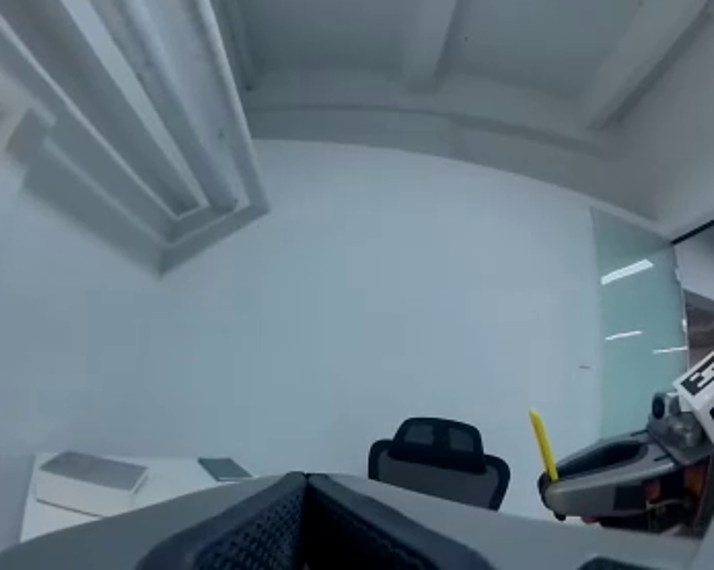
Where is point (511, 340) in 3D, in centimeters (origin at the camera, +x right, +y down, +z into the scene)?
(77.9, 26.3, 150.2)

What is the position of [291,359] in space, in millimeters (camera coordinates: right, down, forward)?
(-299, 341, 1374)

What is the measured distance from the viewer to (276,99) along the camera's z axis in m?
1.999

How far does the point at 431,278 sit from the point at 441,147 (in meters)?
0.979

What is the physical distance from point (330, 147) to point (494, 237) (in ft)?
3.454

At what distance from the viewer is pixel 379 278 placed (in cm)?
153.2

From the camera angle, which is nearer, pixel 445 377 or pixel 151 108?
pixel 151 108

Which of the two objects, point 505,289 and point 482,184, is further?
point 482,184

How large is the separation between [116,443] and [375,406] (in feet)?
4.104

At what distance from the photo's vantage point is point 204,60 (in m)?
0.741

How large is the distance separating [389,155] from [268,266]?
95.8cm

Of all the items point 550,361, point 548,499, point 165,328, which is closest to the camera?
point 548,499

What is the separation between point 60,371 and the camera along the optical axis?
0.776 meters

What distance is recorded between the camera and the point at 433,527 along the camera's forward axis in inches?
2.56

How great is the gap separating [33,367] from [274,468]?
3.428 feet

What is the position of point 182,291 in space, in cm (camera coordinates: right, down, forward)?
(-88.9, 1.7, 142.9)

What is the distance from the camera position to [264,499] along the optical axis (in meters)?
0.077

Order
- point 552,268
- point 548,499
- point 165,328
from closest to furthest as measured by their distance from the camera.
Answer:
1. point 548,499
2. point 165,328
3. point 552,268

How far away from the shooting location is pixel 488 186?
178.6 centimetres

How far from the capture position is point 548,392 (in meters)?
1.439

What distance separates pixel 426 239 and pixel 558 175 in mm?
1201

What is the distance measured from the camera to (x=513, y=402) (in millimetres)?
1409

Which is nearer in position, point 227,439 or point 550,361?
point 227,439
